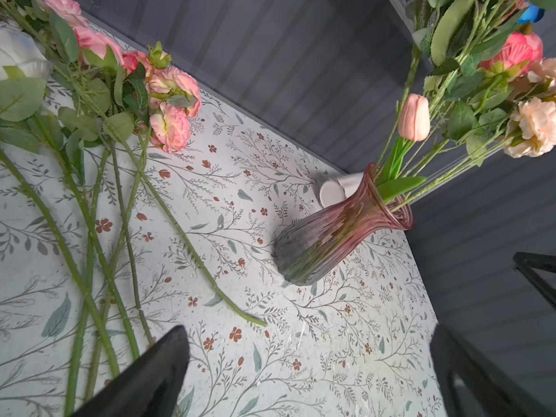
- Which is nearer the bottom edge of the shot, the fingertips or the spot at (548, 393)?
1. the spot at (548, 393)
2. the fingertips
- 1
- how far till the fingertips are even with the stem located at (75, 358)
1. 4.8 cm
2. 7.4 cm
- 2
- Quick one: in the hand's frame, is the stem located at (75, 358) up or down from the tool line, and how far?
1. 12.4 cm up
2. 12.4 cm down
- 2
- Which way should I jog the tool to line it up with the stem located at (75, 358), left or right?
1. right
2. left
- 2
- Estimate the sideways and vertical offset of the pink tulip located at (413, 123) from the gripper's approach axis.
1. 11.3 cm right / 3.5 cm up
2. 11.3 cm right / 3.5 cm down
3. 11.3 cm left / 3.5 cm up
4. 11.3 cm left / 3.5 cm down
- 1
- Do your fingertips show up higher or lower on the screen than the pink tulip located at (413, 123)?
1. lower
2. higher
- 1
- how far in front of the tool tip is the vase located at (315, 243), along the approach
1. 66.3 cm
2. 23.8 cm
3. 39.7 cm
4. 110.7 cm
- 2
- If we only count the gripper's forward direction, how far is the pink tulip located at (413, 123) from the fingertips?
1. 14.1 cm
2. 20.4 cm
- 2
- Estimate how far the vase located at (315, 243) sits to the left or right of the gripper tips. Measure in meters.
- 0.012 m right
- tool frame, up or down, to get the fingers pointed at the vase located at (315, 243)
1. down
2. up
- 1
